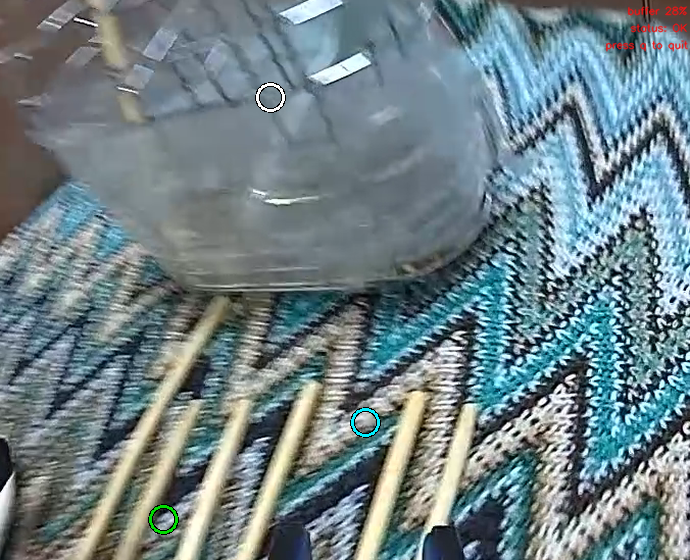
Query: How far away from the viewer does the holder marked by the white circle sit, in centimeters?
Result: 16.1 cm.
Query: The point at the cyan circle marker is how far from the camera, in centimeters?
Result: 19.8 cm.
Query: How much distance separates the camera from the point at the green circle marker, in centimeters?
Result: 19.9 cm.
